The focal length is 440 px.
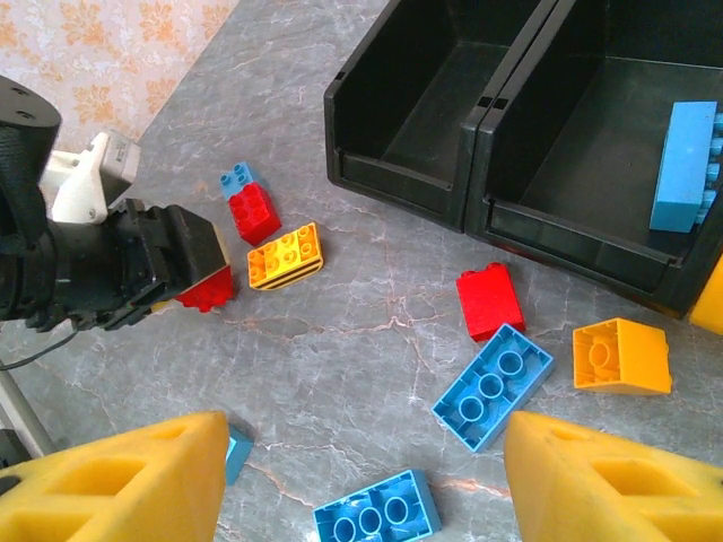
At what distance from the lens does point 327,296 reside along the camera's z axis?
0.33 meters

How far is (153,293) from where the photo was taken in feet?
0.92

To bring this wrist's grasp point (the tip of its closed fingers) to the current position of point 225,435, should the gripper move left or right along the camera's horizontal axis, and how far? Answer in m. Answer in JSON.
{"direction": "left", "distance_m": 0.030}

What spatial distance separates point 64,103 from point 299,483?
55.4 centimetres

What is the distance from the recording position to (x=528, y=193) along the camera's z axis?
29.0 cm

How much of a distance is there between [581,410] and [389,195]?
174mm

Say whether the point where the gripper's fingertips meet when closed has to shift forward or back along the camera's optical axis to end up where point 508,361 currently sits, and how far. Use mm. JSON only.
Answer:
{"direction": "forward", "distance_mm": 148}

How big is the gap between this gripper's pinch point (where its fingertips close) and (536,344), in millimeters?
164

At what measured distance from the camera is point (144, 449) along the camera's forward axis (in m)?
0.07

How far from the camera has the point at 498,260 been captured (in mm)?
285

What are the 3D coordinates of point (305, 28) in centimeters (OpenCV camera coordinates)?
(-6.8, -26.9, 49.4)

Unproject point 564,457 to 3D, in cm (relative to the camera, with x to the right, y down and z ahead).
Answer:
(3.2, 3.1, 7.0)

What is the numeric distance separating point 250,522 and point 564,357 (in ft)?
0.73

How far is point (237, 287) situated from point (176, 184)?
0.18 m

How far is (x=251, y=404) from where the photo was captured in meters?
0.32

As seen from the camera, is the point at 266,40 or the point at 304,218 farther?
the point at 266,40

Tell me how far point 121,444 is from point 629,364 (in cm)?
21.1

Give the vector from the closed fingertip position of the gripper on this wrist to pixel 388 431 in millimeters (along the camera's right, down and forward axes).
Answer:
(13, 66, 177)

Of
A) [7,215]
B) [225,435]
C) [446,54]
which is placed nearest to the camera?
[225,435]

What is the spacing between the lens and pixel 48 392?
429 mm

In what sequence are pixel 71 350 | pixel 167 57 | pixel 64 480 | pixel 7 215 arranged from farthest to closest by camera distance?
pixel 167 57 > pixel 71 350 > pixel 7 215 > pixel 64 480

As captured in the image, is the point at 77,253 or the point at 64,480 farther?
the point at 77,253

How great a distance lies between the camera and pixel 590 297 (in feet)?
0.83

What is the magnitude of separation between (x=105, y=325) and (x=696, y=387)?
348 millimetres

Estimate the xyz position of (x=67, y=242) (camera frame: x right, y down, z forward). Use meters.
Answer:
(-0.171, -0.014, 0.250)

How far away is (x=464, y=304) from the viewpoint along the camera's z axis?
0.27m

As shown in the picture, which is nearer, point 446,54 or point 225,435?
point 225,435
